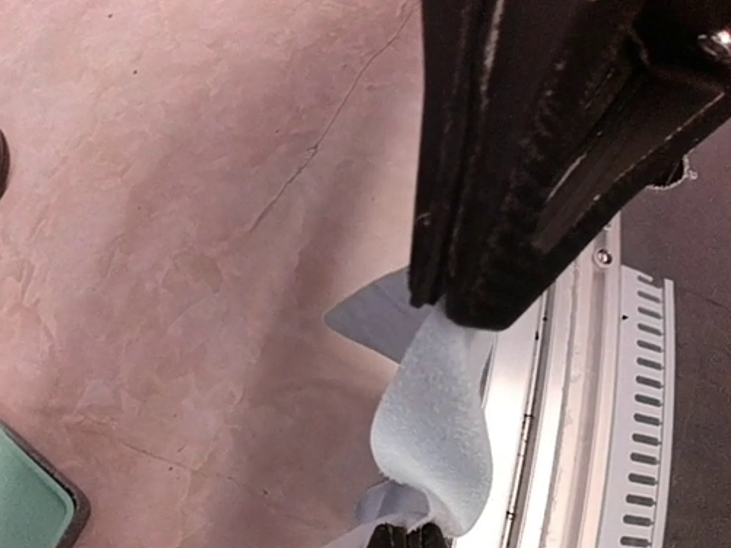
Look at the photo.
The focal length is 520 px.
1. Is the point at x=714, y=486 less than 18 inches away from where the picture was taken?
Yep.
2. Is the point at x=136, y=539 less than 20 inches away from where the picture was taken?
Yep.
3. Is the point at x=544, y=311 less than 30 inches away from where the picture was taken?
Yep.
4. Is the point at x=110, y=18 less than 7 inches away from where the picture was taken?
Nope.
